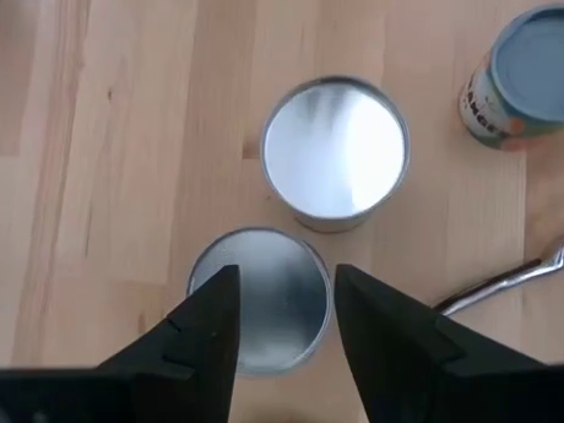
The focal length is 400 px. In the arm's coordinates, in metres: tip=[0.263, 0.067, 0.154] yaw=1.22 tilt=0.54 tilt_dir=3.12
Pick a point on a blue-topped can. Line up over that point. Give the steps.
Blue-topped can: pixel (549, 79)
Where the gripper would land: (303, 286)
Error right in the image ≈ 0.132 m
Error up in the image ≈ 0.109 m
Image right, in the arm's axes = (cos(yaw), sin(yaw)) = (cos(1.22), sin(1.22)) = (0.344, 0.939)
Image up, in the arm's axes = (-sin(yaw), cos(yaw)) = (-0.939, 0.344)
Move = error right * image right + error up * image up = 0.132 * (0.344, 0.939) + 0.109 * (-0.939, 0.344) = (-0.057, 0.161) m
Goal = tip + move = (0.263, 0.067) + (-0.057, 0.161) = (0.206, 0.228) m
Distance to move = sqrt((-0.057)^2 + 0.161^2) = 0.171 m
Lined up before the move (within 0.02 m)? 0.171 >= 0.02, so no
